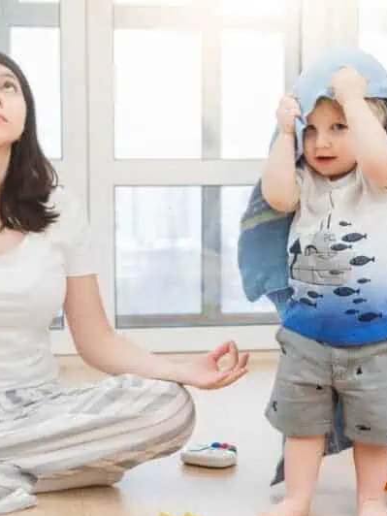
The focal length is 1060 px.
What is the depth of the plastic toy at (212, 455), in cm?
230.9
